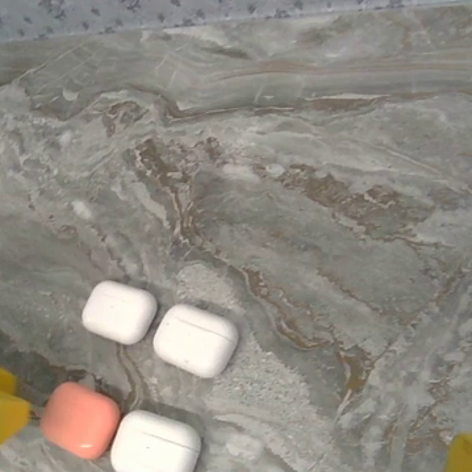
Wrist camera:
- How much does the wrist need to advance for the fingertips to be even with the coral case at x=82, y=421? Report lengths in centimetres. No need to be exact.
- roughly 21 centimeters
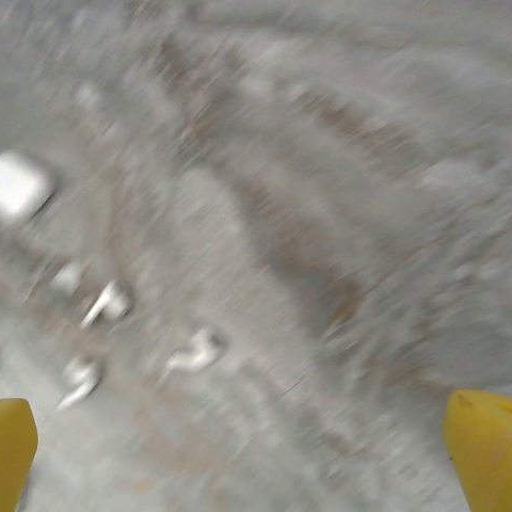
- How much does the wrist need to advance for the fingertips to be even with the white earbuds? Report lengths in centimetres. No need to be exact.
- roughly 17 centimeters
